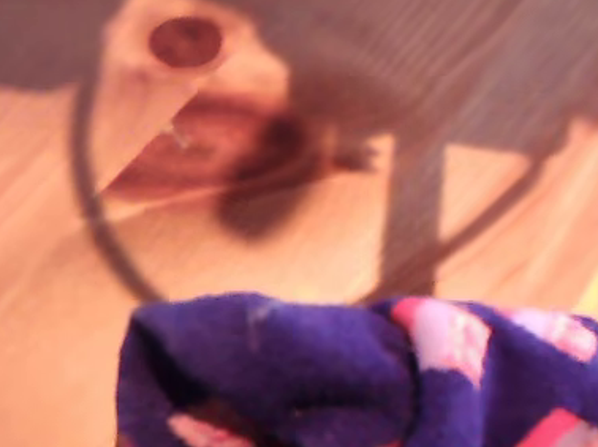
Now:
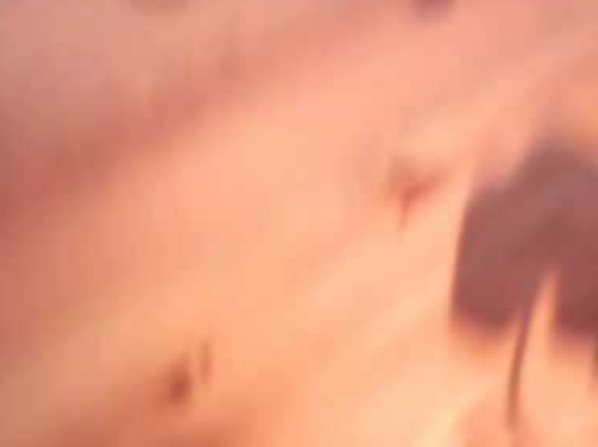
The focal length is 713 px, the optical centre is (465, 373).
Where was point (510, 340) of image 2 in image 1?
out of view
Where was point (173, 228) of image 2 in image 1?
out of view
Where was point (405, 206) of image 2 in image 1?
out of view
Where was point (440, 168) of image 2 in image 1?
out of view
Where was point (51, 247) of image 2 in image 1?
out of view
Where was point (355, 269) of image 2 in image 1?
out of view
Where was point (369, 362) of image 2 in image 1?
out of view
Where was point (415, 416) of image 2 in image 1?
out of view
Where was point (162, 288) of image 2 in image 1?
out of view
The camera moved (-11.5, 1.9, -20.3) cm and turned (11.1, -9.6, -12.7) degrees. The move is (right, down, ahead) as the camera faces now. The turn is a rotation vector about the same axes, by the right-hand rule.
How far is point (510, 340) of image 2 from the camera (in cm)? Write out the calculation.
Match in image 1: out of view, so can't triangulate
Depth by eye ≈ 34.0 cm
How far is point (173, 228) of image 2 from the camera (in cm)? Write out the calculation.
Match in image 1: out of view, so can't triangulate
Depth by eye ≈ 33.7 cm
